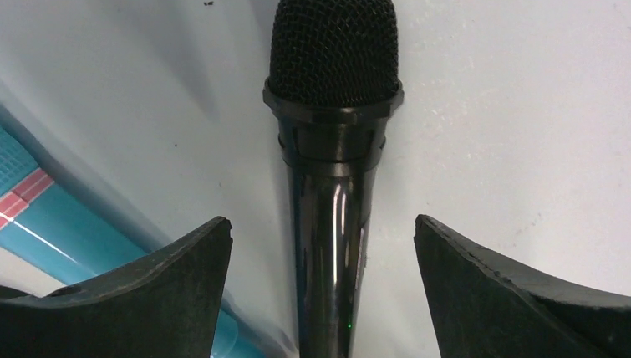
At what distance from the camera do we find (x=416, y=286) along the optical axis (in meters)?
0.218

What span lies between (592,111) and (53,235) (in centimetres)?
25.0

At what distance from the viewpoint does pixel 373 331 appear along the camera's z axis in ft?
0.786

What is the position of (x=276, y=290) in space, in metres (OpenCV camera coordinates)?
(-0.024, 0.069, 0.221)

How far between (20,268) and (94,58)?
0.485 feet

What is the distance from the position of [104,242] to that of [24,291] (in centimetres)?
10.2

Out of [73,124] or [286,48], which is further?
[73,124]

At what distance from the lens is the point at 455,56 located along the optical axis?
0.149m

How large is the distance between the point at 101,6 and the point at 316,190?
112 mm

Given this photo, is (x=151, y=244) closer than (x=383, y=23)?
No

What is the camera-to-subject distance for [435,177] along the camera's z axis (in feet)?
0.585

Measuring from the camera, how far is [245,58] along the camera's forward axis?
15.2 cm

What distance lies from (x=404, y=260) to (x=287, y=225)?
0.071m

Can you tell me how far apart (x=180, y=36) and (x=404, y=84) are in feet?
0.313

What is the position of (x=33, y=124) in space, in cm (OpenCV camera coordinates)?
(-13.1, -2.5, 16.9)

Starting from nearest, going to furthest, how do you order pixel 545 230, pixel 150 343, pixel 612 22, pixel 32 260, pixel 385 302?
1. pixel 150 343
2. pixel 612 22
3. pixel 32 260
4. pixel 545 230
5. pixel 385 302

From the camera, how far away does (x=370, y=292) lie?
0.220 meters

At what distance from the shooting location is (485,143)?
0.553 feet

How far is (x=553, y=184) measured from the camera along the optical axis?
7.05 inches

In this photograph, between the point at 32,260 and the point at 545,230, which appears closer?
the point at 32,260

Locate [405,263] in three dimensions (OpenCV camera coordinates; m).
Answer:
(0.053, 0.049, 0.208)

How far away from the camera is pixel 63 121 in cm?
16.8

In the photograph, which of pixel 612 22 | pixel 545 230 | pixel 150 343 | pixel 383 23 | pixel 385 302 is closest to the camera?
pixel 150 343
